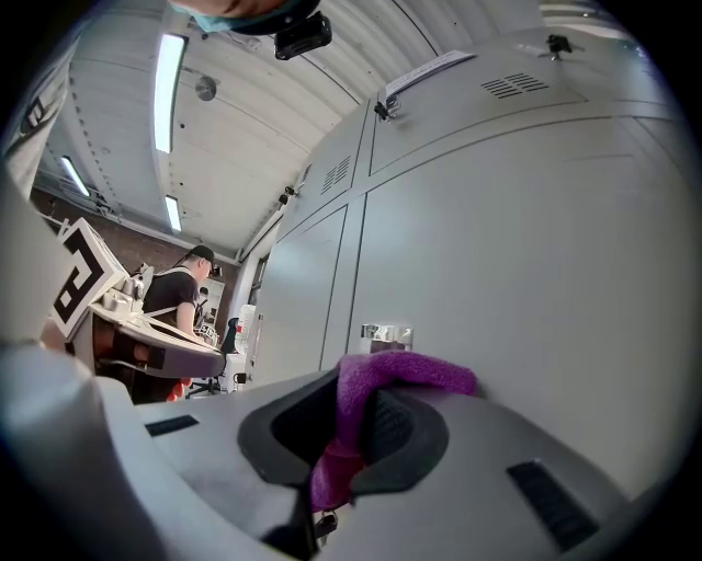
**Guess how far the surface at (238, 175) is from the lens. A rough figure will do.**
Around 170 centimeters

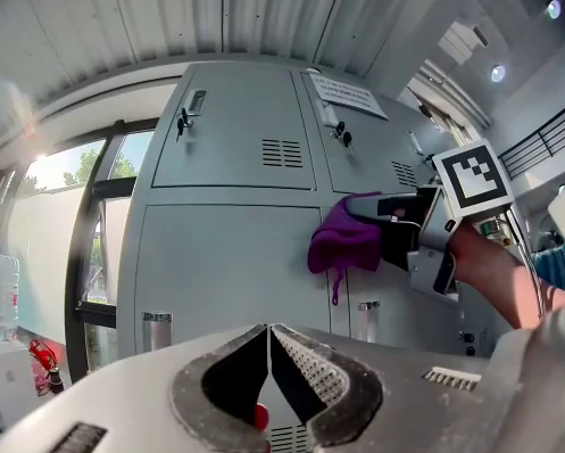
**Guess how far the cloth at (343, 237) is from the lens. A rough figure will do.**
Around 21 centimeters

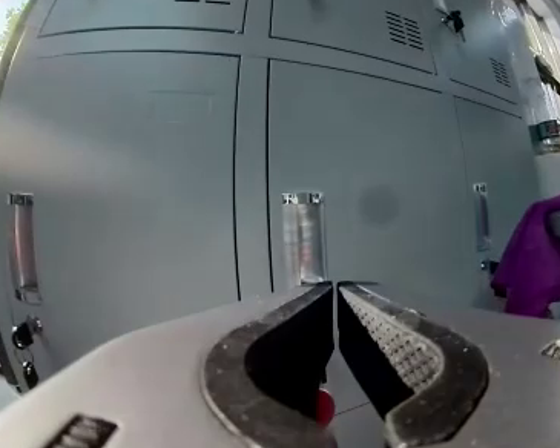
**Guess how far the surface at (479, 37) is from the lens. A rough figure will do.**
Around 27 centimeters

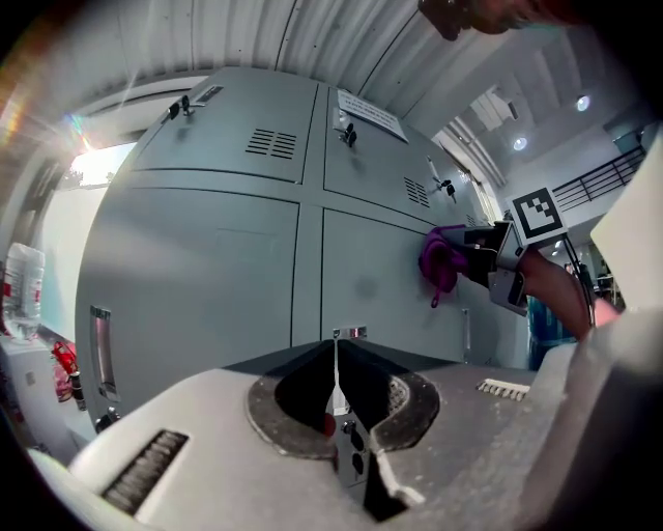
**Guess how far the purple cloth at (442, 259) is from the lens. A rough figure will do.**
Around 22 centimeters

